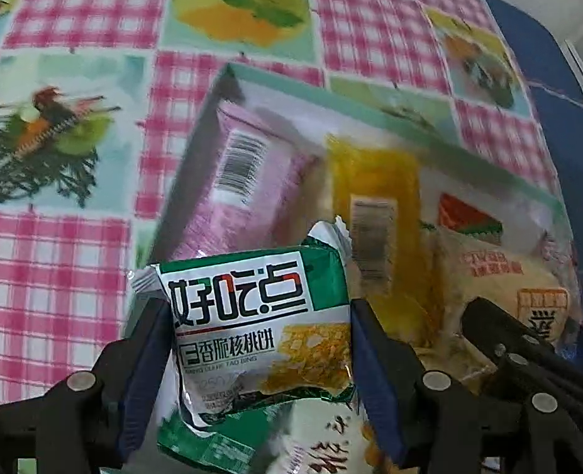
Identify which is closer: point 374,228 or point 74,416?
point 74,416

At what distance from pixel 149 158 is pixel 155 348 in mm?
152

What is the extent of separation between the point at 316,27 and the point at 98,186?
0.21 meters

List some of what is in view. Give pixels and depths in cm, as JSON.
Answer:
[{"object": "pink checked cloth", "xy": [18, 129], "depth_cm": 19.2}, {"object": "green-rimmed tray", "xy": [276, 79], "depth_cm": 22.4}, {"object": "green-and-white biscuit packet", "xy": [257, 330], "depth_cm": 11.1}, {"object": "yellow packet", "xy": [377, 204], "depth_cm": 19.7}, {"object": "pink packet", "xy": [251, 173], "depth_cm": 18.4}]

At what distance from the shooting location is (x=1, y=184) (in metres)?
0.18

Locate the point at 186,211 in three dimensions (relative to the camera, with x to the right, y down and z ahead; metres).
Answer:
(-0.052, -0.013, 0.187)

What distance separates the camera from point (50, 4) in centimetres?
21.7

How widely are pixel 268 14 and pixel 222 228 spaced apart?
0.639 ft

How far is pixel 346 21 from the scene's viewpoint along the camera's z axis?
291 millimetres

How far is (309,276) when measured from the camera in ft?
0.38

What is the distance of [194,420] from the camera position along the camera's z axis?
10.8cm

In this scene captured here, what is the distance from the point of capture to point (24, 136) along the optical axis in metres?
0.19

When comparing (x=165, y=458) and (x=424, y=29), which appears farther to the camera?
(x=424, y=29)

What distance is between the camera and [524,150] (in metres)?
0.32

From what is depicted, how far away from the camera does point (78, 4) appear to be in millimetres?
225

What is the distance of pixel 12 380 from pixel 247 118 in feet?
0.64

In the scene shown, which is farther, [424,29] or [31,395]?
[424,29]

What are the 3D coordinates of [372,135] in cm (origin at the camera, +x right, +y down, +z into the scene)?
(5.5, -6.7, 24.8)
